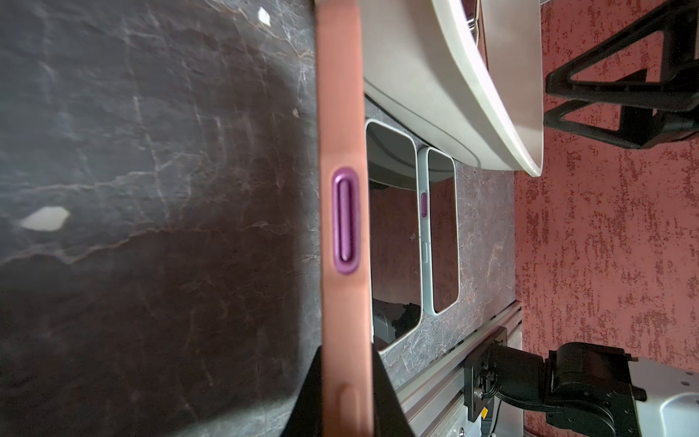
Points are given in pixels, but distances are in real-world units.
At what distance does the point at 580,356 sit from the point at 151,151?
17.26 inches

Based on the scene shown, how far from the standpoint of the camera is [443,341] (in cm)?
26.8

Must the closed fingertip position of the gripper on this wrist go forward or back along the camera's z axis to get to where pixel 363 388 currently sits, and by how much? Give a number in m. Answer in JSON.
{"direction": "back", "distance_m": 0.038}

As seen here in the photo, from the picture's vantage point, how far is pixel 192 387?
0.303ft

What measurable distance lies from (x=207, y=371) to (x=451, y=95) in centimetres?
16.9

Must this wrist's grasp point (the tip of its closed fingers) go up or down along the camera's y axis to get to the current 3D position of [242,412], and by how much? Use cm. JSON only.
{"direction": "down", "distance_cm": 2.9}

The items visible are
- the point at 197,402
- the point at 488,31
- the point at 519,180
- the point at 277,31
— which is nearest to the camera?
the point at 197,402

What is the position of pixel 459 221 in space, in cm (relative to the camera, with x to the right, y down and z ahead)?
(14.5, 0.6, 31.5)

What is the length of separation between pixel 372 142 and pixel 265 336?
0.125 m

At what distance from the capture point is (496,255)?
17.63 inches

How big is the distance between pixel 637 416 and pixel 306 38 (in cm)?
42.7

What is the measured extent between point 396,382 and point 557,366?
237mm

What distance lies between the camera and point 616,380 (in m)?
0.258

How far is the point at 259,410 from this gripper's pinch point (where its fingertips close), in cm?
5.4

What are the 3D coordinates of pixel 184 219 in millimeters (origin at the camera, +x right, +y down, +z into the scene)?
(-61, 1, 93)

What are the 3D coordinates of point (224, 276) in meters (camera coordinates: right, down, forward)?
(-0.051, 0.023, 0.102)

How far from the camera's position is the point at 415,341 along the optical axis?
0.732 ft

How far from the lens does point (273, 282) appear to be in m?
0.118

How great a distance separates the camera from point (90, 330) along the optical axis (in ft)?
0.241

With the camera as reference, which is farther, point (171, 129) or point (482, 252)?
point (482, 252)

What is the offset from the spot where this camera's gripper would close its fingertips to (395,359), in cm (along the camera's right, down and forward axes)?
(3.9, 5.8, 10.3)

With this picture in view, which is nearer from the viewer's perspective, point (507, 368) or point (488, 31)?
point (507, 368)

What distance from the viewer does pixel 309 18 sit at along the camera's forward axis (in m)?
0.141

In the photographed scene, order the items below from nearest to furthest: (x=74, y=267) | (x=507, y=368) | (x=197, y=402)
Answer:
(x=74, y=267) → (x=197, y=402) → (x=507, y=368)

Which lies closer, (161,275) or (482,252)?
(161,275)

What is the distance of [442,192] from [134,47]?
0.240 metres

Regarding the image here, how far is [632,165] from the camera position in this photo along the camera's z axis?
1.640ft
